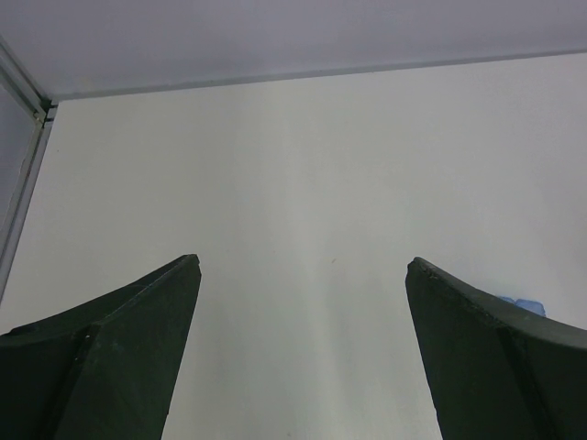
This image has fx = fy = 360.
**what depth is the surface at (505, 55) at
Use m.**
It's roughly 0.611 meters from the lens.

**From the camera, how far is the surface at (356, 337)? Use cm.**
36.5 centimeters or so.

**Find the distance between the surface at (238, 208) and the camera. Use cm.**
That's 44.6 centimeters.

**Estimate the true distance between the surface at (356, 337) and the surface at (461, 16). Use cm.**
About 51.0 centimeters, straight-line.

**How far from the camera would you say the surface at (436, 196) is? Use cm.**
Approximately 45.3 centimeters.

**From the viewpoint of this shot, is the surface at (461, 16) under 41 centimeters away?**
No

